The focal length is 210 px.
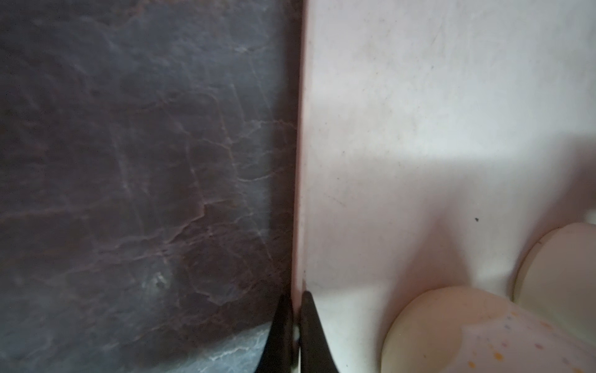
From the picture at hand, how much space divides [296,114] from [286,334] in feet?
0.241

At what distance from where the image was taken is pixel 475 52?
0.294 feet

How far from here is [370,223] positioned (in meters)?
0.097

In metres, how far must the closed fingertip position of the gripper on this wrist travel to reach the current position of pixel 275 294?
0.010

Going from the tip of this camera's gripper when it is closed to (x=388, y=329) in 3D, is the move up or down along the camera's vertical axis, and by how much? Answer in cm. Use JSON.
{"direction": "down", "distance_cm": 2.2}

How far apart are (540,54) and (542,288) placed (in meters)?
0.116

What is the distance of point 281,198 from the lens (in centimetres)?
8.8

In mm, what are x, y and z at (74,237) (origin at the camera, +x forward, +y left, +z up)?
(70, 74, -17)

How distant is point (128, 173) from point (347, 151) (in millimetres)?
80

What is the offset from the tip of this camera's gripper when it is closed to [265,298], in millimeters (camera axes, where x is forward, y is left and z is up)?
(1, 13, 3)

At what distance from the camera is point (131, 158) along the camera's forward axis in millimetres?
71

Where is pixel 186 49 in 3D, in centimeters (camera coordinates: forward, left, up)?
(6.9, 3.6, 4.2)

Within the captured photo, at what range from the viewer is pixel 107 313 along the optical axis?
77 millimetres

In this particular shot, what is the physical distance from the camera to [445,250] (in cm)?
10.8

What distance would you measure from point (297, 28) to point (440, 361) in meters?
0.132

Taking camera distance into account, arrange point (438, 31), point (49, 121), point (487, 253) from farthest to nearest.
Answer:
point (487, 253) > point (438, 31) > point (49, 121)

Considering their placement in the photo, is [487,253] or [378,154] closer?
[378,154]

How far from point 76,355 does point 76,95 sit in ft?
0.282

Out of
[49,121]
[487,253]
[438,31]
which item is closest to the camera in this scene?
[49,121]

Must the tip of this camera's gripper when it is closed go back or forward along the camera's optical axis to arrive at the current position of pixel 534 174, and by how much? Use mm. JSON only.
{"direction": "forward", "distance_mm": 20}

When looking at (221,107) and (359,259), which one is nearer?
(221,107)

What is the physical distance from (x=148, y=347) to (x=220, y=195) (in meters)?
0.064

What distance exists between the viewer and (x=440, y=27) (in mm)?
83

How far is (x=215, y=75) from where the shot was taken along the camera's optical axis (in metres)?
0.073

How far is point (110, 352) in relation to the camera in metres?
0.080

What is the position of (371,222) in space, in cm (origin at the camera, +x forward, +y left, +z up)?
(9.7, -3.5, -1.6)

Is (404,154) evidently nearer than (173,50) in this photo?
No
